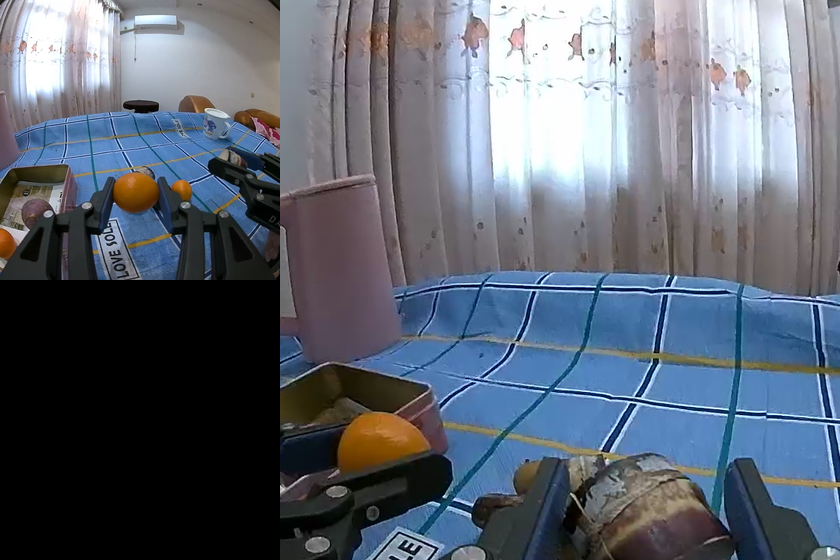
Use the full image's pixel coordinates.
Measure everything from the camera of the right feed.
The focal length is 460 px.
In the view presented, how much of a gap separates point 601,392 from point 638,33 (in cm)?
137.8

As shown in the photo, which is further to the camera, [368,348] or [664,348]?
[368,348]

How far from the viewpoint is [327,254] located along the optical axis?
0.49 meters

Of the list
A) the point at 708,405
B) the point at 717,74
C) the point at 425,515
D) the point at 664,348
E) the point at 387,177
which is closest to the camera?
the point at 425,515

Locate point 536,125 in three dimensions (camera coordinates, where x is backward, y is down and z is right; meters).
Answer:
(-1.315, -0.459, -0.082)

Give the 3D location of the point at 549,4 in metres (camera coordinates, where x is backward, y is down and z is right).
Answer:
(-1.252, -0.866, -0.072)

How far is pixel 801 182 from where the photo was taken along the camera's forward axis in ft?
6.37

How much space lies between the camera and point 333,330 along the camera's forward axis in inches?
19.73

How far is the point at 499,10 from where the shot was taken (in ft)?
3.80

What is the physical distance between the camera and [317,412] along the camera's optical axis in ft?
1.19

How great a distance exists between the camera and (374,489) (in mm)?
126

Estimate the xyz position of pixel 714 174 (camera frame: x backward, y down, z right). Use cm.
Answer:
(-167.1, -41.9, 57.6)

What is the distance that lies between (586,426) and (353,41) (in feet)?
3.61

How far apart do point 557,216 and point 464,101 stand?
450 mm

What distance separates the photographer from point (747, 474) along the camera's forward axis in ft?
0.31

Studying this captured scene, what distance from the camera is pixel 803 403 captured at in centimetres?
31.1

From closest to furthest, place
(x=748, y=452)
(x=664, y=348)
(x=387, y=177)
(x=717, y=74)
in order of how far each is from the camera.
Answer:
1. (x=748, y=452)
2. (x=664, y=348)
3. (x=387, y=177)
4. (x=717, y=74)

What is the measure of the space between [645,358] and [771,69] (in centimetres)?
192.9

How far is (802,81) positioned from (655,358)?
2097 mm

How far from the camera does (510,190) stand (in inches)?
50.76

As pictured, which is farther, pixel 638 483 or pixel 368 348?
pixel 368 348

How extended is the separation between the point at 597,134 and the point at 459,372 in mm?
1135

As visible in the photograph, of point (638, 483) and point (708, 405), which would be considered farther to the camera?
point (708, 405)
